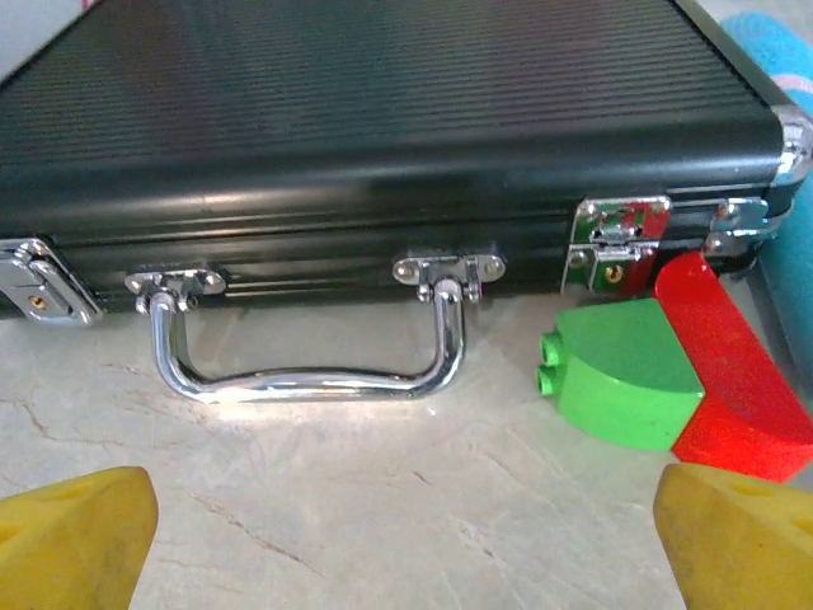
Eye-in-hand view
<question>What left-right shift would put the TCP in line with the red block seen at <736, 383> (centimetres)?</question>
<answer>It's 8.2 centimetres right.</answer>
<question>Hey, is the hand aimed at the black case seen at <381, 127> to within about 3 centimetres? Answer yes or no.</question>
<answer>No</answer>
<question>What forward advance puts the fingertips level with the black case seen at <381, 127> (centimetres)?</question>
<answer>The black case seen at <381, 127>: 9.5 centimetres.</answer>
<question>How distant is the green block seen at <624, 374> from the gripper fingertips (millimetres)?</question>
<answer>Estimated at 69 millimetres.</answer>
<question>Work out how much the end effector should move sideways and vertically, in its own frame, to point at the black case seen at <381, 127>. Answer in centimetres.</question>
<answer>The in-plane displacement from the gripper axis to the black case seen at <381, 127> amounts to 0.6 centimetres left and 5.4 centimetres up.</answer>
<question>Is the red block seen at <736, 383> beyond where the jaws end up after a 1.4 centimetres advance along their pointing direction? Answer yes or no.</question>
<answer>Yes</answer>
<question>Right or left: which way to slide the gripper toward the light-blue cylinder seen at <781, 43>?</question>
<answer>Right for the light-blue cylinder seen at <781, 43>.</answer>
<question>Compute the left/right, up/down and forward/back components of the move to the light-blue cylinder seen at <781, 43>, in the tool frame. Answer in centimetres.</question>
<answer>It's 15.8 centimetres right, 8.0 centimetres up and 16.4 centimetres forward.</answer>
